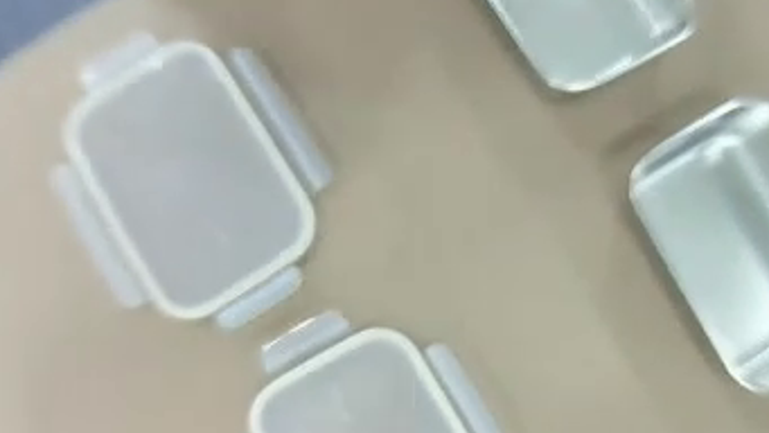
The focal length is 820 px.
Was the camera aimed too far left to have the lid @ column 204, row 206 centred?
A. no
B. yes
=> A
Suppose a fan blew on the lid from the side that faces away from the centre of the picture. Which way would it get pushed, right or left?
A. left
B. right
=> B
